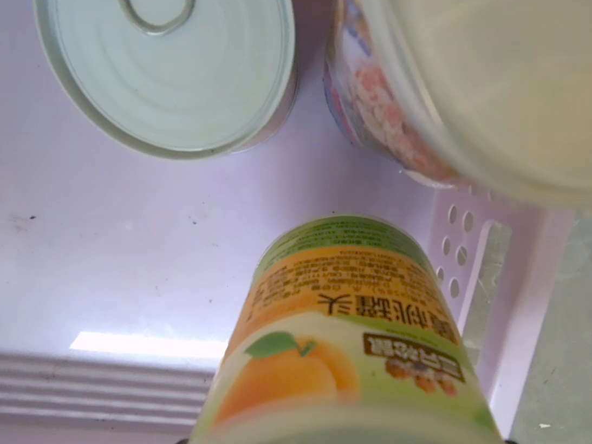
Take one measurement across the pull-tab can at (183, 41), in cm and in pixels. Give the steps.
Real span ≈ 7.8 cm
Edges: (44, 41), (294, 41)
Span in pixels = 294 - 44 = 250 px
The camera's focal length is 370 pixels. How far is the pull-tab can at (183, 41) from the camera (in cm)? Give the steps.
Distance from the camera = focal length × real span / span in pixels = 370 × 7.8 / 250 = 11.5 cm
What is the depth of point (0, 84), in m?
0.166
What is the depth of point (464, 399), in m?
0.070
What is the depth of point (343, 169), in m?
0.192
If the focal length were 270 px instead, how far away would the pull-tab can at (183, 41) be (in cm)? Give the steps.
Distance from the camera = focal length × real span / span in pixels = 270 × 7.8 / 250 = 8.4 cm
